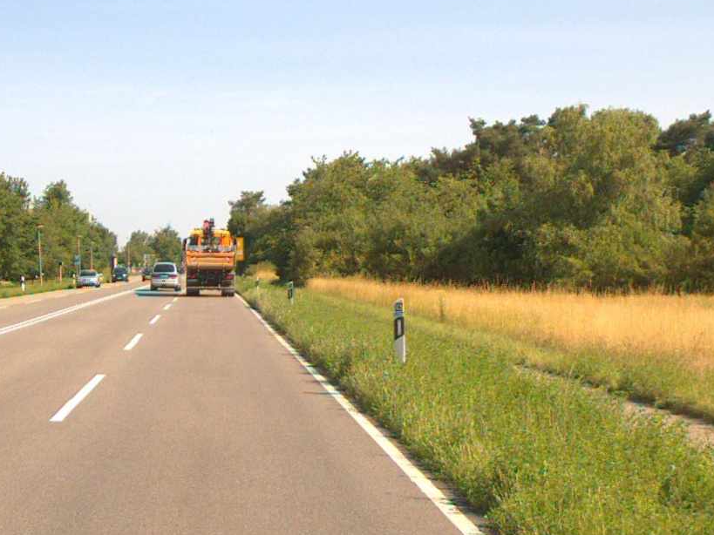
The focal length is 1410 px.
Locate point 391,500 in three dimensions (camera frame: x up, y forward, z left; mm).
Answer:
(-1491, 9512, -232)

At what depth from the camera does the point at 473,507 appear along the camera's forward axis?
30.6ft

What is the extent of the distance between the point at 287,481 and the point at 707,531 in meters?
3.96

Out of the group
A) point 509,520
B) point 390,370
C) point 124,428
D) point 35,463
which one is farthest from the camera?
point 390,370

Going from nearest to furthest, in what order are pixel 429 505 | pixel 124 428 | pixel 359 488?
pixel 429 505 → pixel 359 488 → pixel 124 428

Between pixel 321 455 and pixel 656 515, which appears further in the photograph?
pixel 321 455

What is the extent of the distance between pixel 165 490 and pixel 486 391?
5466 millimetres

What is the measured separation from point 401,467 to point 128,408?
527cm

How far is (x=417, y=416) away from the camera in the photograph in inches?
517

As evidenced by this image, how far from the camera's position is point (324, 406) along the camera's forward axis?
15.9 meters

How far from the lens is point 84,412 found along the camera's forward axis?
48.6 feet

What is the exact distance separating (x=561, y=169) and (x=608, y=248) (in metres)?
8.19

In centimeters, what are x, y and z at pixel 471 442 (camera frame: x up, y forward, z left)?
(-120, 1026, -82)

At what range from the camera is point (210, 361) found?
2332cm

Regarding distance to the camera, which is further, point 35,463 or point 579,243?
point 579,243

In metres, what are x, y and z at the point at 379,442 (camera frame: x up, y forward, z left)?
(-1.50, 12.76, -0.20)

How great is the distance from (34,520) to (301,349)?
1829 centimetres

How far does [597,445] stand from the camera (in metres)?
10.6

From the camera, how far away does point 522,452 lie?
367 inches

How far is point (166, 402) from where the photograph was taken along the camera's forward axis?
52.6ft

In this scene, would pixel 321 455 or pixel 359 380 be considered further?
pixel 359 380

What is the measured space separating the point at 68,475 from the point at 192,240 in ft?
195

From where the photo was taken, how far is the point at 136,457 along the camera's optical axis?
1133 centimetres
